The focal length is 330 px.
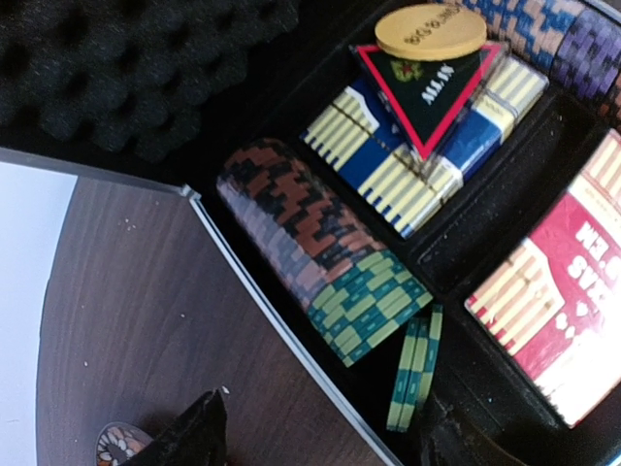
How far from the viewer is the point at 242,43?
0.119 m

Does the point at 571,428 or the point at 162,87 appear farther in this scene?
the point at 162,87

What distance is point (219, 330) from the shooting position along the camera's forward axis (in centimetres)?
17.3

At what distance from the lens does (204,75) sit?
121 millimetres

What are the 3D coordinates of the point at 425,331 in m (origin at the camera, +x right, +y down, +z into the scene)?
(0.033, 0.027, 0.094)

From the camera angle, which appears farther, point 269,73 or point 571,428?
point 269,73

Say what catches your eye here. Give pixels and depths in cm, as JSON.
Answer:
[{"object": "blue card box", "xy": [452, 183], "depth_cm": 11.0}]

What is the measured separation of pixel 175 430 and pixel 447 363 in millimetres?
101

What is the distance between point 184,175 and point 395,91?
0.331 ft

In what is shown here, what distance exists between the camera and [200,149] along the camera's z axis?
14.0 cm

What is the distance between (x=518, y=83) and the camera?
4.02 inches

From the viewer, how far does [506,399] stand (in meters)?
0.101

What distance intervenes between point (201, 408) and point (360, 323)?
54 millimetres

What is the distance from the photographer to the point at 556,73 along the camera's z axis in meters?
0.095

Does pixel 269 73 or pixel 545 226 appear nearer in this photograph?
pixel 545 226

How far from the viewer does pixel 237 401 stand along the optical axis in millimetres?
162

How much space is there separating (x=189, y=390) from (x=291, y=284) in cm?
12.2

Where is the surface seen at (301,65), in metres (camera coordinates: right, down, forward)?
(-0.008, -0.077, 0.128)
